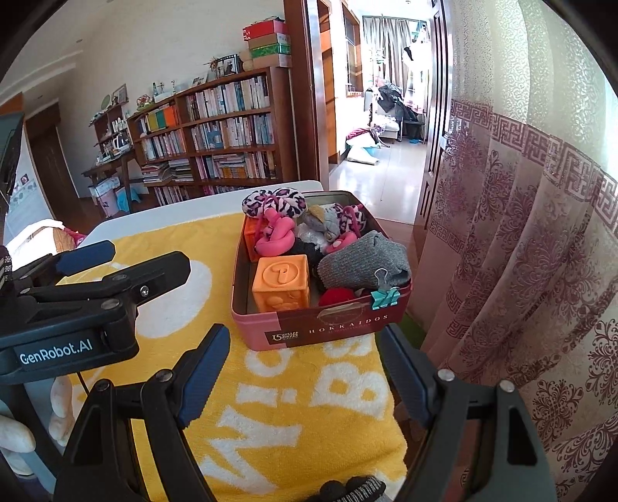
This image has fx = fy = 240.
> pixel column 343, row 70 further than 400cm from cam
no
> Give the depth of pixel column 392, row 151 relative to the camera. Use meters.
Pixel column 392, row 151 sits about 3.175m away.
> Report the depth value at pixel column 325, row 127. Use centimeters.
Its depth is about 151.7cm.
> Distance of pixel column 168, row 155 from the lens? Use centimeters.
Looks like 167.3cm.
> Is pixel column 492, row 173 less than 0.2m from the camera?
no
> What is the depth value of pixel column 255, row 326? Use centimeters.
It's roughly 20.3cm from the lens.
